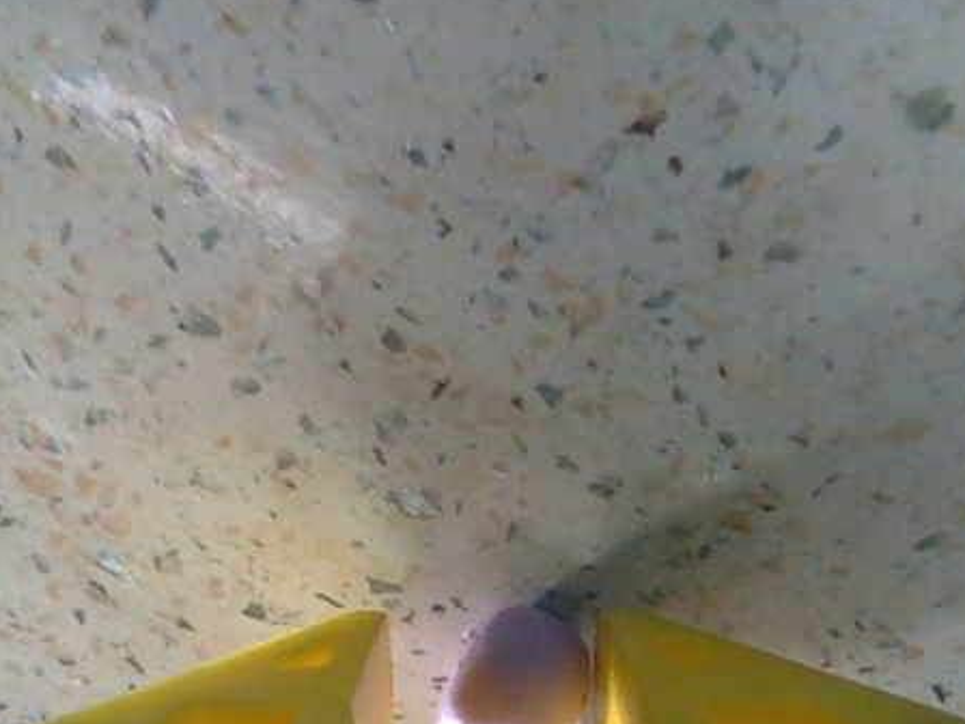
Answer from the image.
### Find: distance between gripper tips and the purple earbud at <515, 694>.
The purple earbud at <515, 694> is located 0.5 cm from the end effector's fingertips.

